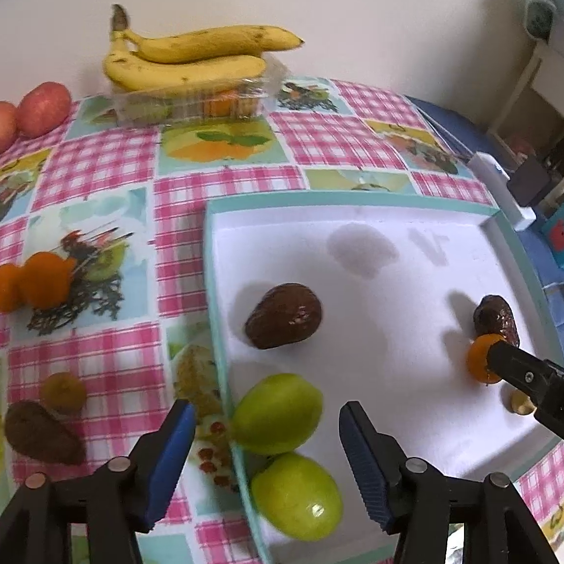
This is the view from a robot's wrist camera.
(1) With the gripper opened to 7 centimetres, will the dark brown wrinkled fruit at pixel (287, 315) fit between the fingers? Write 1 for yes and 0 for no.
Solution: 1
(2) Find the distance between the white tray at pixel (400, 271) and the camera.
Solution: Maybe 21.0 centimetres.
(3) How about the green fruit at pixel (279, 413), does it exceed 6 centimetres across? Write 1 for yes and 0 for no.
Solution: 0
